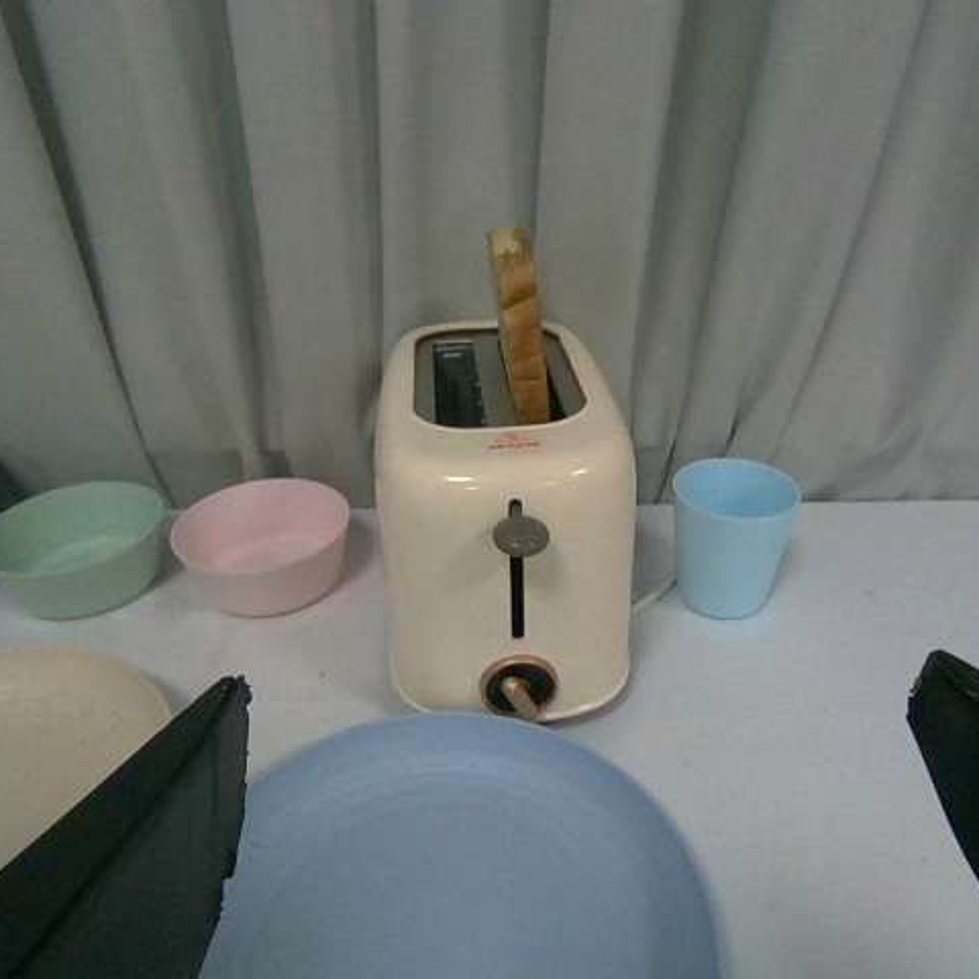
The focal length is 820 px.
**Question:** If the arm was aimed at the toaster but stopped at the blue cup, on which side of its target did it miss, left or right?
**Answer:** right

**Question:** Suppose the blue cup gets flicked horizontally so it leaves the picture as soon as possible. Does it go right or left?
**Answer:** right

